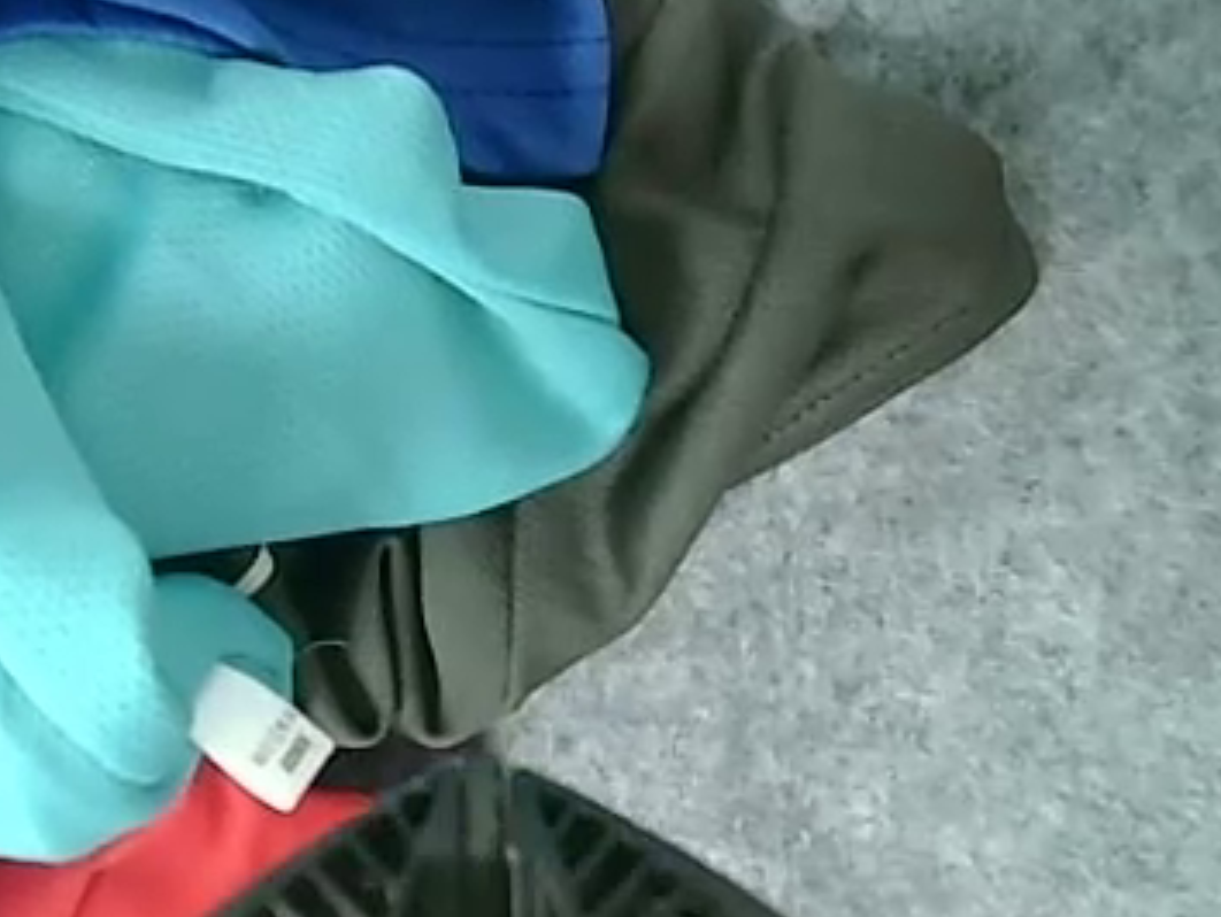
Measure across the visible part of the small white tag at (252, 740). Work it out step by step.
Real span ≈ 1.0 cm
Opposite edges: (228, 778), (281, 697)
Apparent span = √((281 - 228)² + (778 - 697)²) = 97 px
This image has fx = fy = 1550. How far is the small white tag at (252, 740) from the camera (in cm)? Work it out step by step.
Distance = focal length · real span / apparent span = 1550 · 1.0 / 97 = 16.0 cm
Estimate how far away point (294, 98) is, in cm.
16.0
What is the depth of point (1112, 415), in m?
0.223
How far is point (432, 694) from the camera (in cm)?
22.2
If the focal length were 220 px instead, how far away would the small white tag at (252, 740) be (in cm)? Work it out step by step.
Distance = focal length · real span / apparent span = 220 · 1.0 / 97 = 2.3 cm
